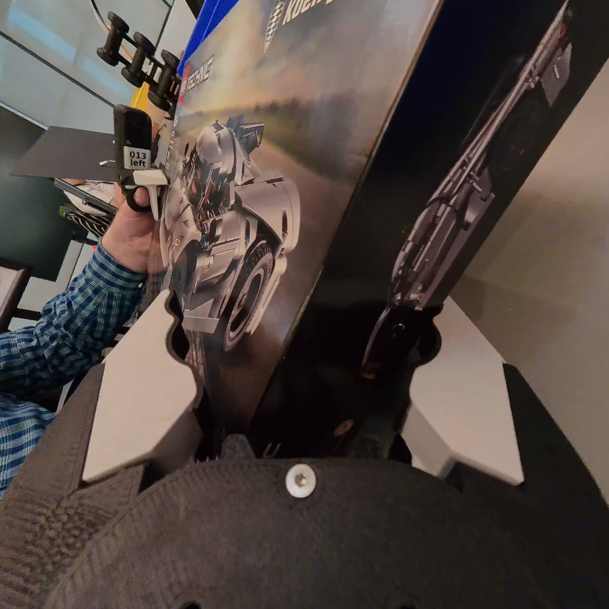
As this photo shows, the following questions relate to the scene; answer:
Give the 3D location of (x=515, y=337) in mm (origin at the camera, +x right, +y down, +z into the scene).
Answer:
(95, 15, 116)

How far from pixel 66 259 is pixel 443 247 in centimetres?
608.5

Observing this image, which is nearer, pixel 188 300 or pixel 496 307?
pixel 496 307

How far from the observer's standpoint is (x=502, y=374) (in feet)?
0.253

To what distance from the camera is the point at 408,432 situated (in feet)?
0.233

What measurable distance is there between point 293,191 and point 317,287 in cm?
3.5

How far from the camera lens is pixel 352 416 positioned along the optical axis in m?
0.104

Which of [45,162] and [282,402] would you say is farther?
[45,162]

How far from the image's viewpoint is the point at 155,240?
0.311 m

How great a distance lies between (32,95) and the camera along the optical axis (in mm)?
3354

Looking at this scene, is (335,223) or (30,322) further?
(30,322)

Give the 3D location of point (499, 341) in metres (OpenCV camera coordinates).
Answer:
(0.091, 0.017, 0.119)

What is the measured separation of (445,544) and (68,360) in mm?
603

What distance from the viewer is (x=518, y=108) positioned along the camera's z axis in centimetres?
6.5

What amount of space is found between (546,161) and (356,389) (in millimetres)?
144

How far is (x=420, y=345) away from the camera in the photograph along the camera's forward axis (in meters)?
0.105

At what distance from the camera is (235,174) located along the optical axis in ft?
0.401
